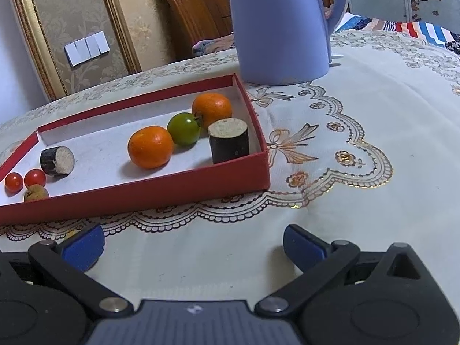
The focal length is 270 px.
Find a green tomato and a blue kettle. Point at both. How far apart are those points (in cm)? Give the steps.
Green tomato: pixel (183, 129), depth ~ 26.6 cm
Blue kettle: pixel (278, 11), depth ~ 32.5 cm
Offset in the image plane ~ 21.6 cm
Depth offset = 32.5 - 26.6 = 5.9 cm
Straight-line distance = sqrt(offset in the image plane**2 + depth offset**2) = sqrt(21.6**2 + 5.9**2) = 22.4 cm
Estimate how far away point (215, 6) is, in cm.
125.5
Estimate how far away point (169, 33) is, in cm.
124.2
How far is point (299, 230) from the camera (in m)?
0.12
